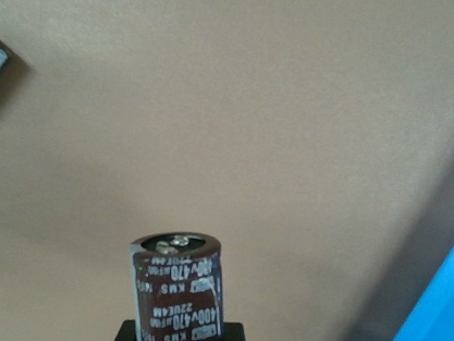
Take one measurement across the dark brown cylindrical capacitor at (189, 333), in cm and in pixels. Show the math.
Actual span ≈ 2.7 cm
Opposite edges: (137, 336), (222, 332)
Apparent span = sqrt((222 - 137)^2 + (336 - 332)^2) = 85 px
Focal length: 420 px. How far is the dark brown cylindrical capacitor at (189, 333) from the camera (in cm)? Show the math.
Distance from the camera = focal length * actual span / apparent span = 420 * 2.7 / 85 = 13.3 cm
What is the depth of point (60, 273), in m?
0.28
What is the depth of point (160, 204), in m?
0.26
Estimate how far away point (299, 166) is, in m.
0.25
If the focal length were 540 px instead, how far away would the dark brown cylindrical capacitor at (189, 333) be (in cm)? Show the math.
Distance from the camera = focal length * actual span / apparent span = 540 * 2.7 / 85 = 17.2 cm
